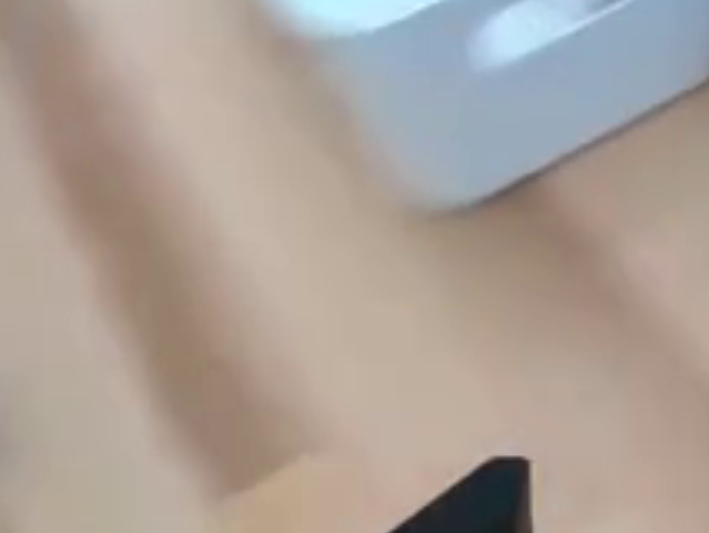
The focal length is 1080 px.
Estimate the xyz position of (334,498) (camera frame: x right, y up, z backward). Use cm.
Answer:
(-0.4, -6.1, -28.9)

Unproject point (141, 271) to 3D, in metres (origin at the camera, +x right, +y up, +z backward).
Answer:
(-0.064, -0.002, -0.361)

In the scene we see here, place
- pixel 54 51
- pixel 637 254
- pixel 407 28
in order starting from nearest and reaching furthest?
1. pixel 407 28
2. pixel 637 254
3. pixel 54 51

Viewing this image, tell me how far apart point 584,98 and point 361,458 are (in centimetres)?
12.2

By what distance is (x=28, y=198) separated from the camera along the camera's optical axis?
15.65 inches

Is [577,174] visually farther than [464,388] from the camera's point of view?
Yes

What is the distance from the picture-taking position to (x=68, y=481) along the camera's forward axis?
0.319 m

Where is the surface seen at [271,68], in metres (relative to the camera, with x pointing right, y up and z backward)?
(-0.027, 0.070, -0.403)

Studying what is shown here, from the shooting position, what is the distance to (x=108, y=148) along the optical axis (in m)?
0.402

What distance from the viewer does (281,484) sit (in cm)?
29.6

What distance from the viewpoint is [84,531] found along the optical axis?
1.009ft

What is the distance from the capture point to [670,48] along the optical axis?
0.315 meters

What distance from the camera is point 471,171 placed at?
0.323 m

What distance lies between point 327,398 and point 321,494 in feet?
0.098

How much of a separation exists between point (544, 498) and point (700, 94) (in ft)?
0.475

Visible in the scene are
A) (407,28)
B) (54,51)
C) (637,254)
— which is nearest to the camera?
(407,28)

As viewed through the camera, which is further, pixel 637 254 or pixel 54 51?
pixel 54 51

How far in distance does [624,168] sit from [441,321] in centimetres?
7.5

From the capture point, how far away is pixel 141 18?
17.42 inches

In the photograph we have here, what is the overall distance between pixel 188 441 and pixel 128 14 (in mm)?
200

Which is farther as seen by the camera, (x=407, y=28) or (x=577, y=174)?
(x=577, y=174)

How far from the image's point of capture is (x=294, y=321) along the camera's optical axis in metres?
0.330

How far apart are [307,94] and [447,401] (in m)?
0.139
